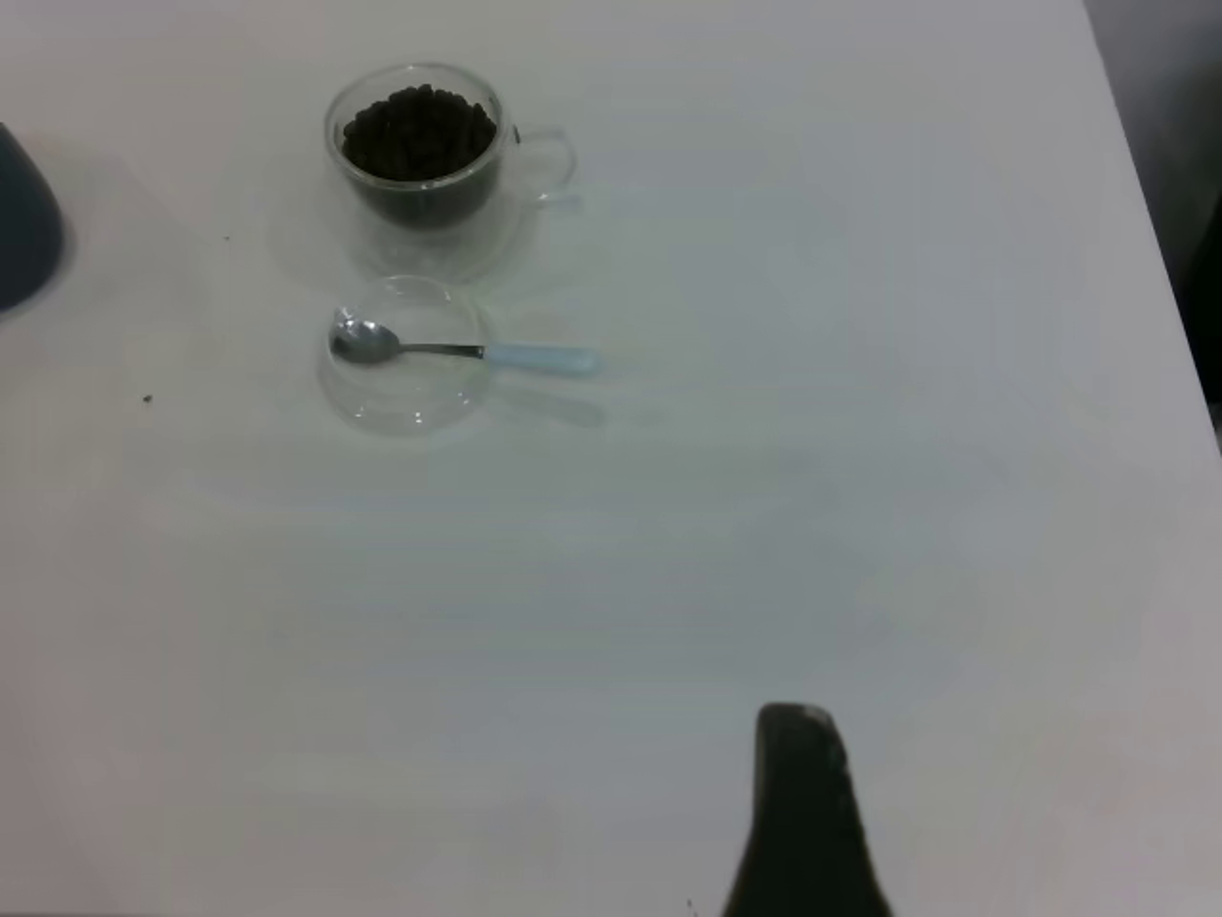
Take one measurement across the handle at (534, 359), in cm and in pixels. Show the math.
Actual size ≈ 5.7 cm
Endpoints: (483, 356), (598, 363)
Size in pixels = √((598 - 483)² + (363 - 356)²) = 115 px
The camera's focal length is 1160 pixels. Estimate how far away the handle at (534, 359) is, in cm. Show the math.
Distance = focal length × actual size / size in pixels = 1160 × 5.7 / 115 = 57.5 cm
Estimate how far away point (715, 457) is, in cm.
54.1
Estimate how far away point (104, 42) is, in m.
0.69
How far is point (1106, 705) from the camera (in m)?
0.48
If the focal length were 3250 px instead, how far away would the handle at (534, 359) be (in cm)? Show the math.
Distance = focal length × actual size / size in pixels = 3250 × 5.7 / 115 = 161.1 cm
